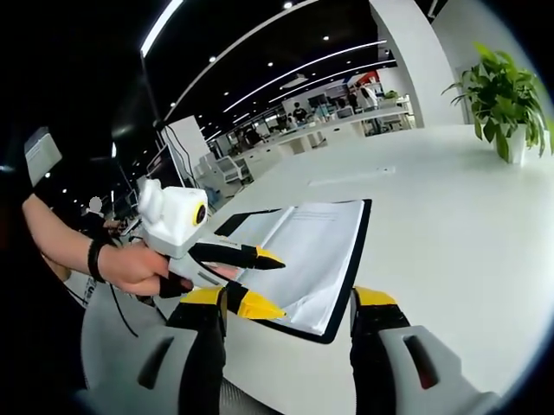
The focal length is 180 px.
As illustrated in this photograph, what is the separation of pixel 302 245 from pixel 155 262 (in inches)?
9.63

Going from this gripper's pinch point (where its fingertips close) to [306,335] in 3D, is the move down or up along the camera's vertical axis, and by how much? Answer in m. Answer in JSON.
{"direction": "down", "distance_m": 0.088}

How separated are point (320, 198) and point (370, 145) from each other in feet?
1.650

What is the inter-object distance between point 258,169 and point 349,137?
1608mm

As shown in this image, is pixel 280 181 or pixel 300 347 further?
pixel 280 181

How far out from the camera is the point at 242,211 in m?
0.660

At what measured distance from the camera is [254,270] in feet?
1.048

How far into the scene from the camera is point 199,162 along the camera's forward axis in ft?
12.638

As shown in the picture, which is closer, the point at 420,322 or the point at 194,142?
the point at 420,322

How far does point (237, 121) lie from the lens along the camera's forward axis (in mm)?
5341

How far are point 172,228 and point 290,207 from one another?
1.163 feet

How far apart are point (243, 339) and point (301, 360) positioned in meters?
0.093

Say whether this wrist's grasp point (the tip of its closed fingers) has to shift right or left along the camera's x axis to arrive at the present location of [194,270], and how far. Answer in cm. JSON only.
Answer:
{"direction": "left", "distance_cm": 9.9}

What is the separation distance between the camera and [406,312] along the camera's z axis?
0.151 meters

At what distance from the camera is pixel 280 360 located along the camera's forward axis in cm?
16.3

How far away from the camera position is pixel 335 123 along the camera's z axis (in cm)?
241.6

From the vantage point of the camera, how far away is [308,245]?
1.063ft

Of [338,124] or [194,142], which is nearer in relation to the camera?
[338,124]

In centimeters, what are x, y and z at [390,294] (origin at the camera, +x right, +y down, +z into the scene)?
(13.1, 10.2, 18.3)

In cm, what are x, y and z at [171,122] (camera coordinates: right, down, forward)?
(-316.6, -251.0, 393.6)

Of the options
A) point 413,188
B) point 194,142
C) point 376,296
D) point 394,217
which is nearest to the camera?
point 376,296

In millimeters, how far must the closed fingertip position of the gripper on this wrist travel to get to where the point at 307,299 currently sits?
108

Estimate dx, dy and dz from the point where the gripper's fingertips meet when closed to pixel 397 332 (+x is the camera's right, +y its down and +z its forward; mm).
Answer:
(41, -14, -75)

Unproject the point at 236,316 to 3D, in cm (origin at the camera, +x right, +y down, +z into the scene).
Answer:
(-7.7, 16.6, 25.0)

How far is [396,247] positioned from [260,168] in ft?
9.757

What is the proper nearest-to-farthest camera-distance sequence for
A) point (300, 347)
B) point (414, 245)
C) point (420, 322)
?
point (420, 322), point (300, 347), point (414, 245)

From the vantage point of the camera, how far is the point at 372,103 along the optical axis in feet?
11.516
